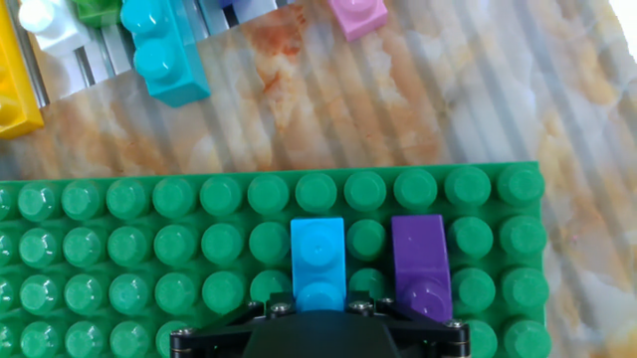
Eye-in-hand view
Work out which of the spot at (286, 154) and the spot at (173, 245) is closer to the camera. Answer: The spot at (173, 245)
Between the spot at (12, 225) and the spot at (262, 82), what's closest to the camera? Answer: The spot at (12, 225)
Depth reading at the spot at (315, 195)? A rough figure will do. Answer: About 8 inches
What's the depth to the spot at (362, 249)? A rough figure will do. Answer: About 8 inches
